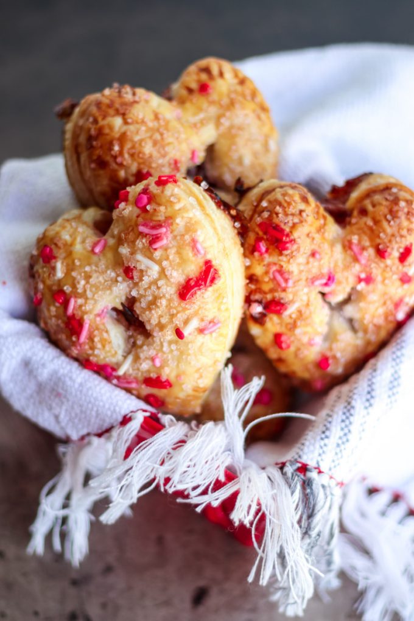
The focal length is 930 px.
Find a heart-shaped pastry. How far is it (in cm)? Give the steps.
Location: (145, 290)
Opposite edges: (120, 193), (195, 411)
Span in the image = √((195 - 120)² + (411 - 193)²) = 231 px
True span ≈ 7.0 cm
Distance = focal length × true span / span in the image = 930 × 7.0 / 231 = 28.2 cm
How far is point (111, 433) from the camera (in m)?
0.298
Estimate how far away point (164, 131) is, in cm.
30.0
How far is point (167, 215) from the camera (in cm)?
27.2
